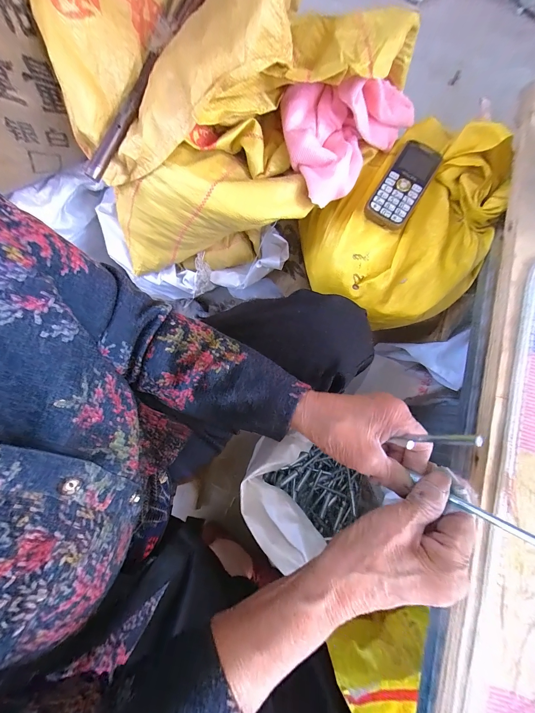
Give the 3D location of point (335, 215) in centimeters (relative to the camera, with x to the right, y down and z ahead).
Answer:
(10.2, -21.2, 41.4)

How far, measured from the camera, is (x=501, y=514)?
26.0 cm

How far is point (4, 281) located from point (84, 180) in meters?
0.417

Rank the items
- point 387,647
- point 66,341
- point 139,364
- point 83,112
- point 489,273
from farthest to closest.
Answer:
point 387,647 > point 489,273 > point 83,112 > point 139,364 > point 66,341

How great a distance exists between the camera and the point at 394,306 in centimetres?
40.9

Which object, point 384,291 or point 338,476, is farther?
point 338,476

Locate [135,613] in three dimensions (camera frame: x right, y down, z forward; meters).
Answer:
(-0.145, 0.281, 0.301)

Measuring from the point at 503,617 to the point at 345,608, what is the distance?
0.578 feet

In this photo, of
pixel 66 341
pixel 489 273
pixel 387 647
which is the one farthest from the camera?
pixel 387 647

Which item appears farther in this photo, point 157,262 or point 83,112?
point 157,262

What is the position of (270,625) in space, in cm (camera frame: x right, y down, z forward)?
(0.2, 18.9, 19.4)

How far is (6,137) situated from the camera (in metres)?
0.380

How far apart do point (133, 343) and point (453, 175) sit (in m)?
0.502

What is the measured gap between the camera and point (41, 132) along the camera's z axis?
38.4 centimetres

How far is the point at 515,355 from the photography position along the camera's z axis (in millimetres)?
292

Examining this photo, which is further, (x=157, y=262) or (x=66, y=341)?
(x=157, y=262)

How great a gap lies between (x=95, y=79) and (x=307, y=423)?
449 millimetres

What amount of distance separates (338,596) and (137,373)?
10.15 inches

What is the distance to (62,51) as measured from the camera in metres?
0.294

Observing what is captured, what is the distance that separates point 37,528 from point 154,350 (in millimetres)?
159

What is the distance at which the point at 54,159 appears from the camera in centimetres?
42.9

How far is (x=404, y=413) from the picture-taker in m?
0.232

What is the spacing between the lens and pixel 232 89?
28.5 centimetres
